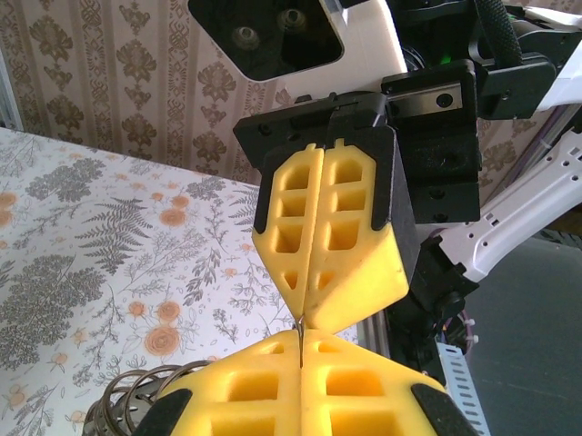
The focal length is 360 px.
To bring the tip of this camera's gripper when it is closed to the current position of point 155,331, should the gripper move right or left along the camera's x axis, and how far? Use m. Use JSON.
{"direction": "left", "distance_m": 0.171}

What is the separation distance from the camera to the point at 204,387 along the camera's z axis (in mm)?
64

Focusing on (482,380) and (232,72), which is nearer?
(482,380)

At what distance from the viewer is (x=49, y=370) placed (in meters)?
0.372

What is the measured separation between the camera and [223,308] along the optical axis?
47.8 centimetres

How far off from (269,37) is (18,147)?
67.9 centimetres

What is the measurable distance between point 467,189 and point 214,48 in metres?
0.555

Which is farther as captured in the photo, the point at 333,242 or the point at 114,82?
the point at 114,82

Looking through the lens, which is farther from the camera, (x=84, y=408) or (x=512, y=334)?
(x=512, y=334)

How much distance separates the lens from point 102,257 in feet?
1.601

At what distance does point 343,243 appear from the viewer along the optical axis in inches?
4.68

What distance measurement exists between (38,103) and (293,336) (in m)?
0.803

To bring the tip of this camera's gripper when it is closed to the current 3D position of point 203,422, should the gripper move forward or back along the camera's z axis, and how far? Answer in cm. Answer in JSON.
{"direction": "back", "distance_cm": 3.7}

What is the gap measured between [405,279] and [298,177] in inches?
2.08

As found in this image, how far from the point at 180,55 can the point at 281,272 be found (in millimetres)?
595

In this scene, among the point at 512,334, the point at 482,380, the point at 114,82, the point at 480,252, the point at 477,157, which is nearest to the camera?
the point at 477,157

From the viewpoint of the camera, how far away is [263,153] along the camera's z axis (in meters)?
0.168

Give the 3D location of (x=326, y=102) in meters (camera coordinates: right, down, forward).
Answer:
(0.014, -0.048, 0.146)

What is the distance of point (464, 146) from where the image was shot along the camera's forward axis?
141mm

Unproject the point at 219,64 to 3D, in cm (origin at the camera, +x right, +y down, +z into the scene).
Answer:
(-12.8, -26.5, 60.3)

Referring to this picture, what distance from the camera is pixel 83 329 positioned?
41.1cm

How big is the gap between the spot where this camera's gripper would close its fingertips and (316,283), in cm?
2.2

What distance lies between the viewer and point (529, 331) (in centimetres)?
58.4

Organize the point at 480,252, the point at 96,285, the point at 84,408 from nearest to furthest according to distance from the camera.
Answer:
1. the point at 84,408
2. the point at 480,252
3. the point at 96,285

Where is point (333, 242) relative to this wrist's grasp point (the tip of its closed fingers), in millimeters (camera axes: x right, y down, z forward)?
(11, -26, 24)

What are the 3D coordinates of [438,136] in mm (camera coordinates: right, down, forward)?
(59, -33, 143)

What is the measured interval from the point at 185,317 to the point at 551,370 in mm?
549
